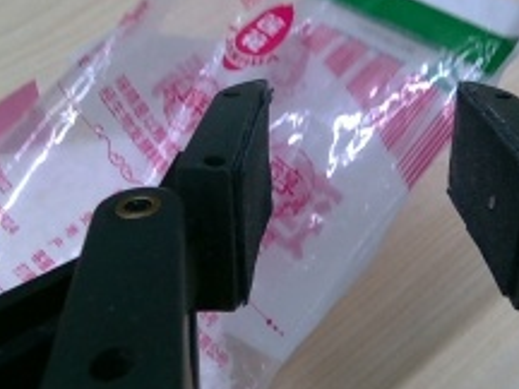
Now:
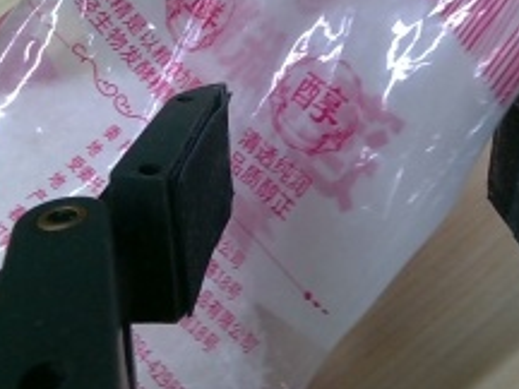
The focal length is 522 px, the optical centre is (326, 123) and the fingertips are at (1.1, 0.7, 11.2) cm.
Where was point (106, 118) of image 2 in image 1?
[114, 182]
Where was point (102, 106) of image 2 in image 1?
[111, 173]
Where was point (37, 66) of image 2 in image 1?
[62, 139]
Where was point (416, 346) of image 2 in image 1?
[347, 367]
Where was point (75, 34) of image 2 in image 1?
[96, 117]
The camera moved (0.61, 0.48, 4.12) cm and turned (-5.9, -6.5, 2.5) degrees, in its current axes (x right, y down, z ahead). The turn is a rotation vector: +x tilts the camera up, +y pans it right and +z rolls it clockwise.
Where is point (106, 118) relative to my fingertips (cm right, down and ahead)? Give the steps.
Match in image 1: (114, 182)
Lens distortion: small
Without the rotation = (114, 182) rotated by (5.9, 6.5, -2.5) degrees = (183, 134)
Parallax in x = 183 - 106 = 77 px
Pixels from centre = 183 - 326 = -143 px
Depth = (focal length × move right - pixels from centre × move ahead) / parallax = (522 × 0.61 - (-143) × 4.12) / 77 = (318.42 - (-589.16)) / 77 = 907.58 / 77 = 11.8 cm
Right of the camera = (x - centre x) × depth / focal length = (106 - 326) × 11.8 / 522 = -5.0 cm
Down from the camera = (y - centre y) × depth / focal length = (118 - 123) × 11.8 / 522 = -0.1 cm
From the fingertips = (right, down, depth) - fingertips = (-5.0, -0.1, 11.8) - (1.1, 0.7, 11.2) = (-6.1, -0.8, 0.6) cm
Between the fingers? no
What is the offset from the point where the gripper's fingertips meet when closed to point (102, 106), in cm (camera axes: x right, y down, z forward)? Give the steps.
Match in image 1: (111, 173)
Lens distortion: small
Without the rotation = (111, 173) rotated by (5.9, 6.5, -2.5) degrees = (179, 126)
Parallax in x = 179 - 102 = 77 px
Pixels from centre = 179 - 326 = -147 px
Depth = (focal length × move right - pixels from centre × move ahead) / parallax = (522 × 0.61 - (-147) × 4.12) / 77 = (318.42 - (-605.64)) / 77 = 924.06 / 77 = 12.0 cm
Right of the camera = (x - centre x) × depth / focal length = (102 - 326) × 12.0 / 522 = -5.1 cm
Down from the camera = (y - centre y) × depth / focal length = (106 - 123) × 12.0 / 522 = -0.4 cm
From the fingertips = (right, down, depth) - fingertips = (-5.1, -0.4, 12.0) - (1.1, 0.7, 11.2) = (-6.2, -1.1, 0.8) cm
Between the fingers? no
